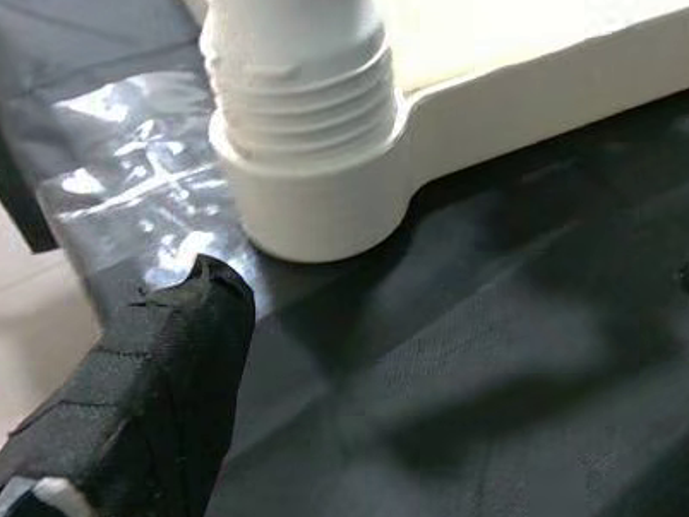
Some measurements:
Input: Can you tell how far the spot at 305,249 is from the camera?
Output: It's 8.6 in away.
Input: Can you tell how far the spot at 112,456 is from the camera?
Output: It's 2.6 in away.
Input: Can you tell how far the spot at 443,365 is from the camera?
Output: It's 7.8 in away.
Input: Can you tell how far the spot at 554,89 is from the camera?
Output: It's 9.0 in away.
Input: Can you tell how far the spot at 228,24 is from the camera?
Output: It's 7.0 in away.
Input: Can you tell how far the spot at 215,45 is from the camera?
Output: It's 7.4 in away.
